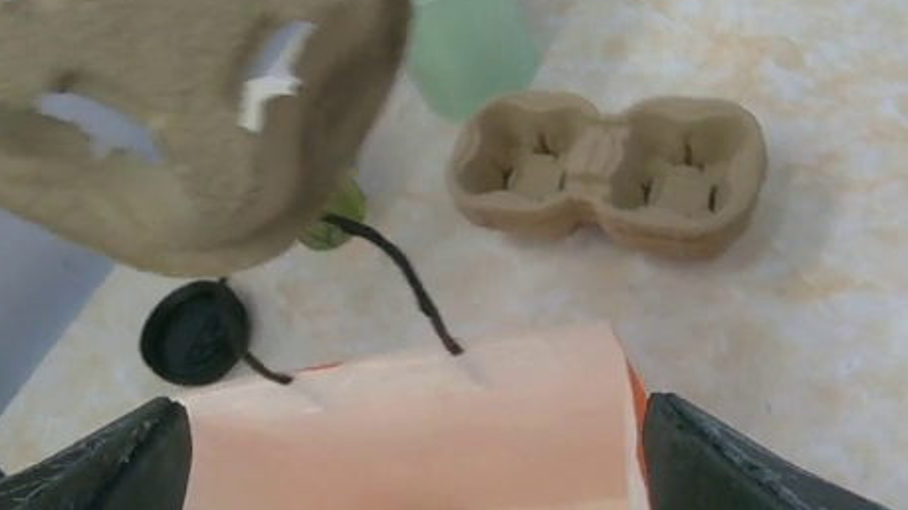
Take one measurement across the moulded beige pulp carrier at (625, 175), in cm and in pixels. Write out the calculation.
Actual size: about 21.7 cm
Edges: (448, 168), (761, 181)
Size in the image = sqrt((761 - 448)^2 + (181 - 168)^2) = 313 px
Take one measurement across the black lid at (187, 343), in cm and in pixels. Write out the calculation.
Actual size: about 9.1 cm
Edges: (158, 374), (236, 295)
Size in the image = sqrt((236 - 158)^2 + (374 - 295)^2) = 111 px
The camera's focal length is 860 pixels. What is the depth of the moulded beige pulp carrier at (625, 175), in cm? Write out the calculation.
Distance from the camera = focal length * actual size / size in the image = 860 * 21.7 / 313 = 59.6 cm
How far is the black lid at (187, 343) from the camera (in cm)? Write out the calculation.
Distance from the camera = focal length * actual size / size in the image = 860 * 9.1 / 111 = 70.5 cm
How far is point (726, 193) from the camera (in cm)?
56.6
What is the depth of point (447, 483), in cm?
52.2
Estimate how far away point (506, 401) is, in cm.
39.3
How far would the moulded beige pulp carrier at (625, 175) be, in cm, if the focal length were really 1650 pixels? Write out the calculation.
Distance from the camera = focal length * actual size / size in the image = 1650 * 21.7 / 313 = 114.4 cm
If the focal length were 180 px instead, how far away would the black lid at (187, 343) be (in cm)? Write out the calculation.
Distance from the camera = focal length * actual size / size in the image = 180 * 9.1 / 111 = 14.8 cm
